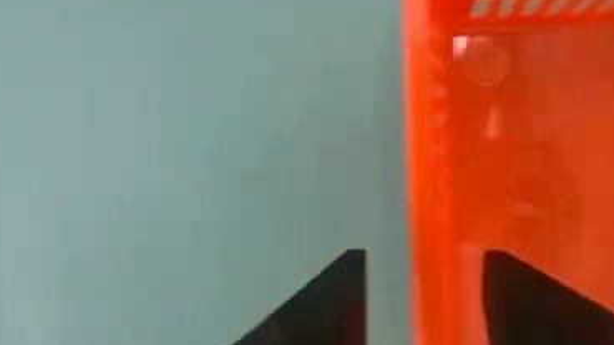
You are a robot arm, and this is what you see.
Operator: How far off is the surface at (349, 242) from whoever took this picture (inches)? Answer in JSON.
Robot: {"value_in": 6.6}
Operator: From where this photo was taken, how far away is the surface at (407, 309) (inches)? Answer in JSON.
Robot: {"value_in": 6.6}
Operator: What's the camera depth reading for the surface at (191, 340) (inches)? Answer in JSON.
Robot: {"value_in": 7.1}
Operator: Is the surface at (576, 22) more than 10 inches from where the picture was taken? Answer in JSON.
Robot: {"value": false}
Operator: How far off is the surface at (249, 57) from whoever took this picture (inches)? Answer in JSON.
Robot: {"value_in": 6.5}
Operator: Estimate how far from the lens the surface at (67, 12) is. [inches] Answer in JSON.
Robot: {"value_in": 6.8}
